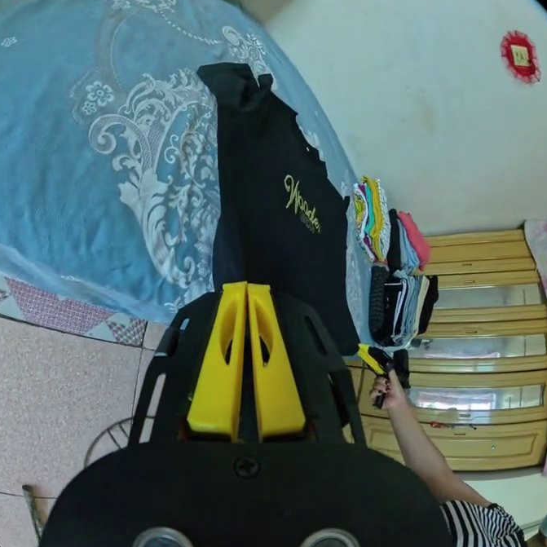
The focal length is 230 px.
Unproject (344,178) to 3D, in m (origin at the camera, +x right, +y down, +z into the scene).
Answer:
(0.399, -0.529, 1.196)

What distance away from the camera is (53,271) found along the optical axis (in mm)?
210

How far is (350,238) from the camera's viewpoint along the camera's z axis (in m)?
1.14

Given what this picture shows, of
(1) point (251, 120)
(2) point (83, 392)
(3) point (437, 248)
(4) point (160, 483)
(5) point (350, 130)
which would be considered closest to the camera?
(4) point (160, 483)

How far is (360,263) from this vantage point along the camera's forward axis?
1277 millimetres

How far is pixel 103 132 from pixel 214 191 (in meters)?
0.22

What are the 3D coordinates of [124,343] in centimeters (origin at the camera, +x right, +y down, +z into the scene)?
(-61.3, 28.2, 78.6)

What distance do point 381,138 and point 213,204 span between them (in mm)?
1266

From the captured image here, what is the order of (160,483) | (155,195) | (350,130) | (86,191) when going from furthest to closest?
(350,130) → (155,195) → (86,191) → (160,483)

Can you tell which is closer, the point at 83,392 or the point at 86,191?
the point at 86,191

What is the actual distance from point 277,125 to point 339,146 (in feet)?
2.54

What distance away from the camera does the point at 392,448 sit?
1515mm

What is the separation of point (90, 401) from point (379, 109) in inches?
75.76

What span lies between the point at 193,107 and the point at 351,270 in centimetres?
94.8

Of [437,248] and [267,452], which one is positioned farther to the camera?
[437,248]

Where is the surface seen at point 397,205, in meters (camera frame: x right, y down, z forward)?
(1.016, -0.561, 1.704)

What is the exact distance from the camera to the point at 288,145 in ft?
2.12

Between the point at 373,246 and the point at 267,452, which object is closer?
the point at 267,452

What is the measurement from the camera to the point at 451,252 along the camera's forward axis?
182.4cm

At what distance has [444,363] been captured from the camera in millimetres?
1580

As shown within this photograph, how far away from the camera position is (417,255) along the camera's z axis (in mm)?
1469

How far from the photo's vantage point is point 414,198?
1.58m

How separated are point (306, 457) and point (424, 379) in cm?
223.6
